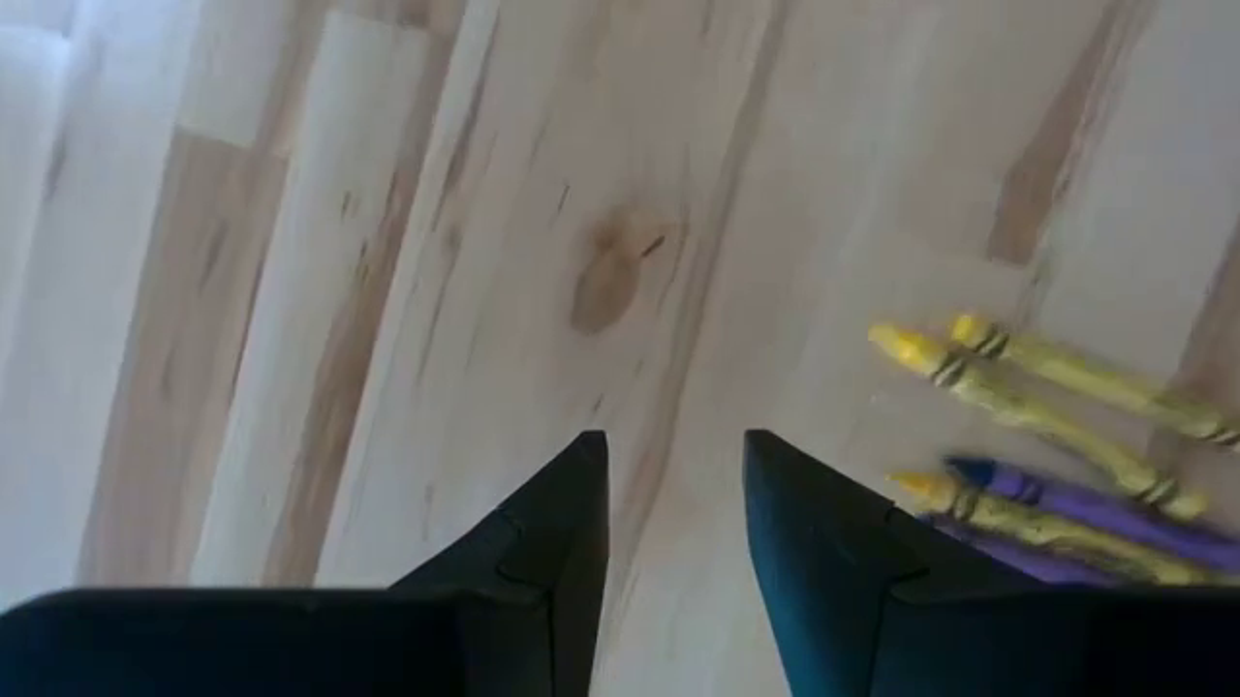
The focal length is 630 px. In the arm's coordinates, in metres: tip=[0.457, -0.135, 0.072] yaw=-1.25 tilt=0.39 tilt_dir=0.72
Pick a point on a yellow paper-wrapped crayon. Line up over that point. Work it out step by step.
Yellow paper-wrapped crayon: at (1000, 515)
Where the gripper would land: (700, 419)
Error right in the picture ≈ 0.083 m
Error up in the picture ≈ -0.026 m
Picture right, in the arm's axes = (cos(yaw), sin(yaw)) = (cos(-1.25), sin(-1.25)) = (0.315, -0.949)
Picture up, in the arm's axes = (-sin(yaw), cos(yaw)) = (0.949, 0.315)
Move = error right × picture right + error up × picture up = 0.083 × (0.315, -0.949) + (-0.026) × (0.949, 0.315) = (0.001, -0.087) m
New position = tip + move = (0.457, -0.135) + (0.001, -0.087) = (0.458, -0.222) m
Length of the move = √(0.001² + (-0.087)²) = 0.087 m
Already lined up (within 0.02 m)? 0.087 ≥ 0.02, so no
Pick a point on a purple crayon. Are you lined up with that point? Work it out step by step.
Purple crayon: at (1194, 543)
Where the gripper would land: (700, 419)
Error right in the picture ≈ 0.131 m
Error up in the picture ≈ -0.032 m
Picture right, in the arm's axes = (cos(yaw), sin(yaw)) = (cos(-1.25), sin(-1.25)) = (0.315, -0.949)
Picture up, in the arm's axes = (-sin(yaw), cos(yaw)) = (0.949, 0.315)
Move = error right × picture right + error up × picture up = 0.131 × (0.315, -0.949) + (-0.032) × (0.949, 0.315) = (0.011, -0.134) m
New position = tip + move = (0.457, -0.135) + (0.011, -0.134) = (0.468, -0.269) m
Length of the move = √(0.011² + (-0.134)²) = 0.134 m
Lined up (within 0.02 m)? 0.134 ≥ 0.02, so no
